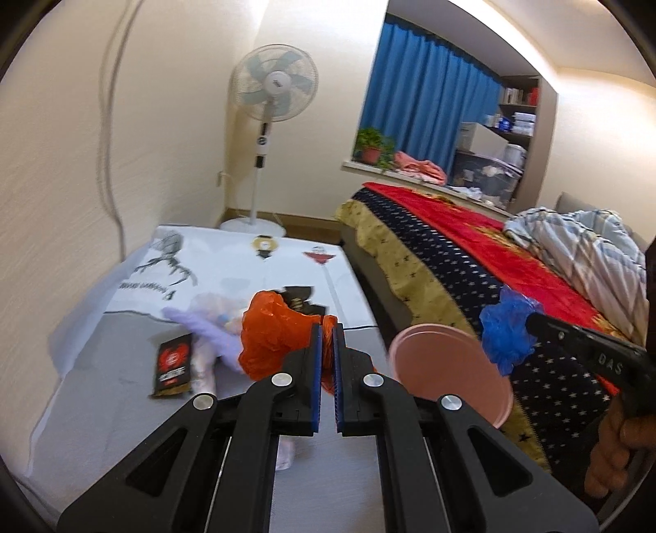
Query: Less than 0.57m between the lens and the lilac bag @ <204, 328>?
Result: yes
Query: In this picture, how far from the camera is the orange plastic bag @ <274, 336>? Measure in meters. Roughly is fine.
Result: roughly 0.13m
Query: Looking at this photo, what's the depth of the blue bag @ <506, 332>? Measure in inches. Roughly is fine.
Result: roughly 7in
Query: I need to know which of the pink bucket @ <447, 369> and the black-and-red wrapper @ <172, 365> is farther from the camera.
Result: the pink bucket
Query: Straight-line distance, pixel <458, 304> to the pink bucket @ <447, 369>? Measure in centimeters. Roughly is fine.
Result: roughly 15cm
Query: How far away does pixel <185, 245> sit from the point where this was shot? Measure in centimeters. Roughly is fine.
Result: roughly 52cm
